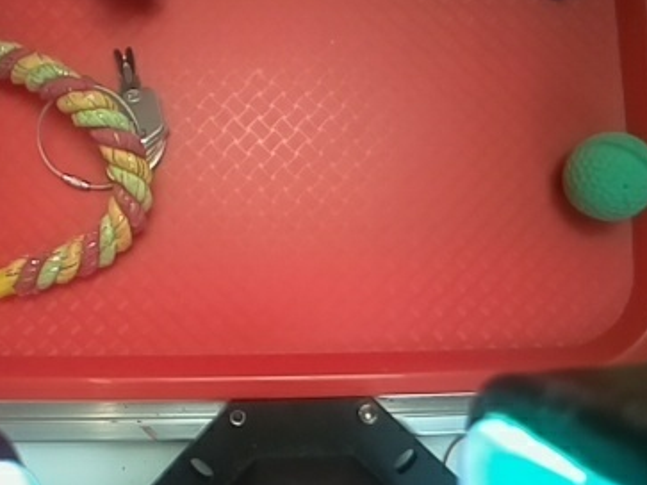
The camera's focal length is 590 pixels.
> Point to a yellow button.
Yellow button not found.
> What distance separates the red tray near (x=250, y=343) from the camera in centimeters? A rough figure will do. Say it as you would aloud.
Twenty-nine centimetres.
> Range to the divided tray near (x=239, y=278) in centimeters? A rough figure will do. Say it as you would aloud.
Divided tray not visible.
